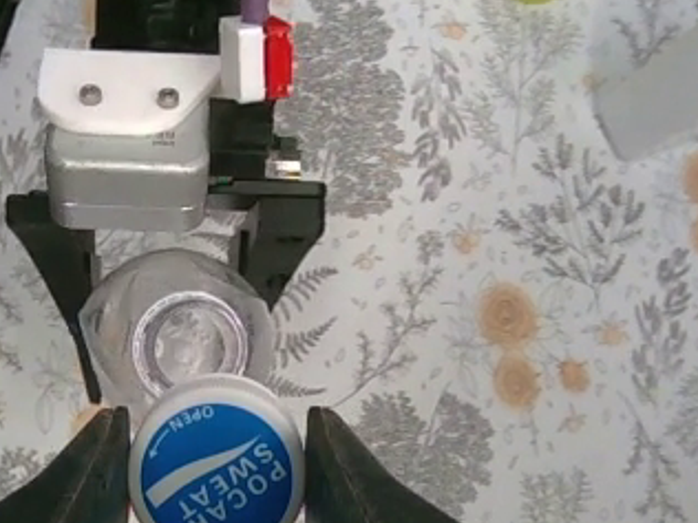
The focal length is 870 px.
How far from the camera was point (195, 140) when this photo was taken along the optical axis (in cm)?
21.8

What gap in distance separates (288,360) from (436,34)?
24.1 cm

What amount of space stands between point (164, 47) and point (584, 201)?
0.362 metres

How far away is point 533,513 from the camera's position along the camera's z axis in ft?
1.690

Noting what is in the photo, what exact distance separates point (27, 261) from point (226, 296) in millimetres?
268

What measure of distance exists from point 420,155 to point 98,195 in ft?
1.190

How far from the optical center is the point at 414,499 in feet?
0.334

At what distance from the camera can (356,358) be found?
50.9 cm

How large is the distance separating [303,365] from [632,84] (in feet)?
0.887

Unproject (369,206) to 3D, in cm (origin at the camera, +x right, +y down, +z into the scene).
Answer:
(1.1, -3.3, 53.8)

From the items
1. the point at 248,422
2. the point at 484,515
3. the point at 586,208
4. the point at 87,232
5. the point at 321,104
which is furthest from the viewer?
the point at 586,208

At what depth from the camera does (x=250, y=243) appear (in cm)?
29.2

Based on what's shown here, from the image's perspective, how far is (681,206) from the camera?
60.6 centimetres

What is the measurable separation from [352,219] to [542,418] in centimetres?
16.4

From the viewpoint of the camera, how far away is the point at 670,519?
54.1 cm

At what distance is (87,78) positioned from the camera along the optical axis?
0.725 ft

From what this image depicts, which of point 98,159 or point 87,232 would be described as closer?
point 98,159

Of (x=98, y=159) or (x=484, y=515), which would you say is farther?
(x=484, y=515)

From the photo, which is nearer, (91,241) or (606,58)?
(91,241)

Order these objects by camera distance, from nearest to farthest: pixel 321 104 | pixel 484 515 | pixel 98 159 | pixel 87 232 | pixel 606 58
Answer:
1. pixel 98 159
2. pixel 87 232
3. pixel 484 515
4. pixel 321 104
5. pixel 606 58

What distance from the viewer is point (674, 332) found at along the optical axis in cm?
57.7

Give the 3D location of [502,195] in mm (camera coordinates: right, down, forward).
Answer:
(95, -41, 568)

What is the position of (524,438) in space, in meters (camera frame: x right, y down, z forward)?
(0.103, 0.105, 0.527)
